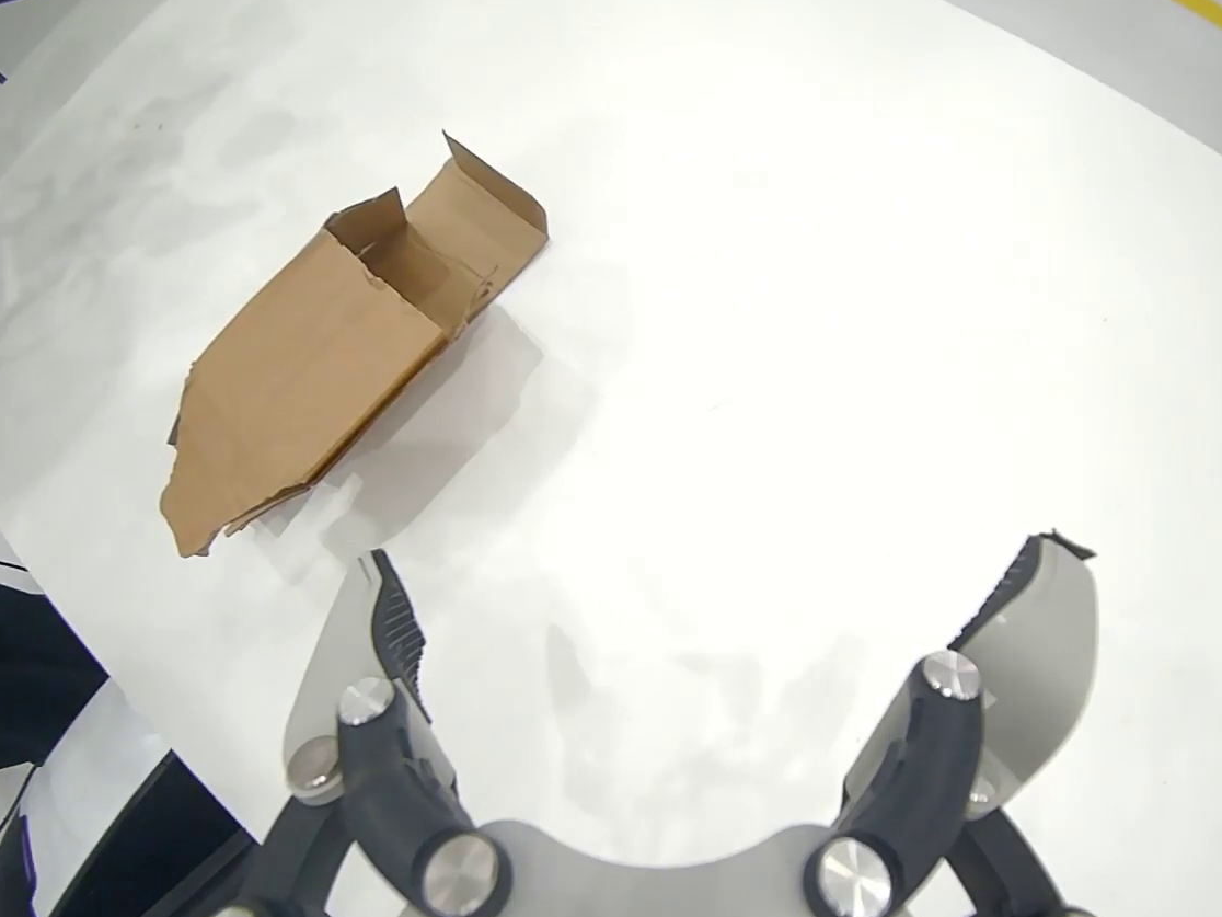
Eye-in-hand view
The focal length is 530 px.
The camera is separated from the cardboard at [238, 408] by 20.5 cm.
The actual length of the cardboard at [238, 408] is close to 22.7 cm.
